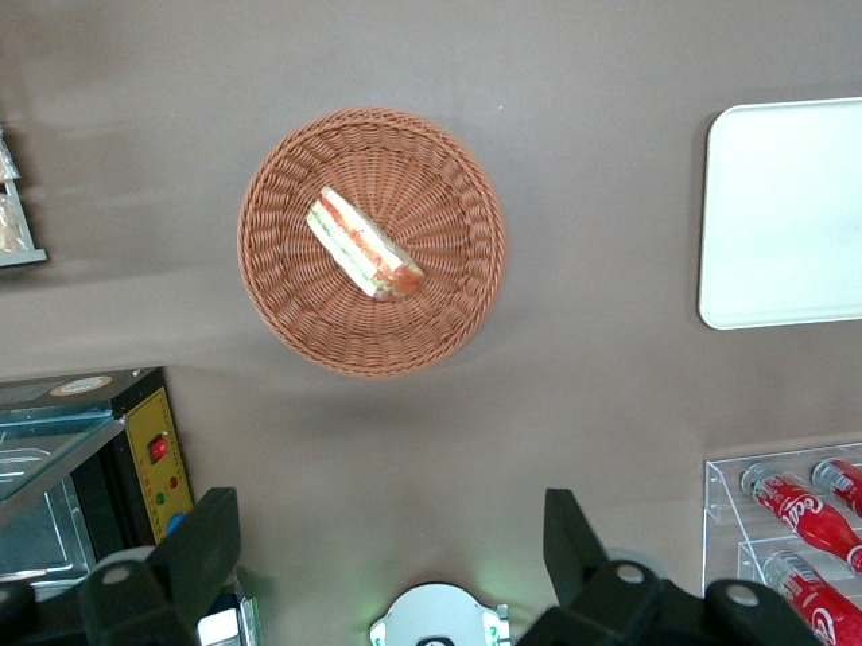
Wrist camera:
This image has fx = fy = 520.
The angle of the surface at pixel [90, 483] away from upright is 75 degrees.
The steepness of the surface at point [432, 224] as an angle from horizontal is 1 degree.
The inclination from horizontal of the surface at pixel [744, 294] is 1 degree.
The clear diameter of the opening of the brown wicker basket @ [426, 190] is 27.3 cm.
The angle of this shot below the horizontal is 76 degrees.
